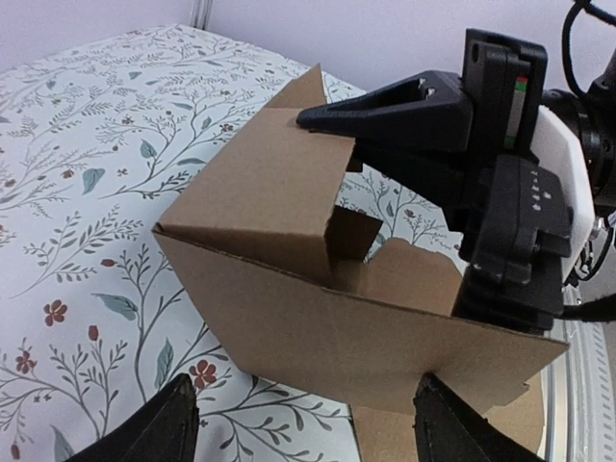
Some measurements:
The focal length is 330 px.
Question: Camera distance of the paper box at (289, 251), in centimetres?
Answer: approx. 9.1 cm

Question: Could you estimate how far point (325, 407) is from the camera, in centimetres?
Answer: approx. 16.0 cm

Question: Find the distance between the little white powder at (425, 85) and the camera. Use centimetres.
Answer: can't see any little white powder

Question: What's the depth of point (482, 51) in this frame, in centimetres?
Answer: approx. 9.7 cm

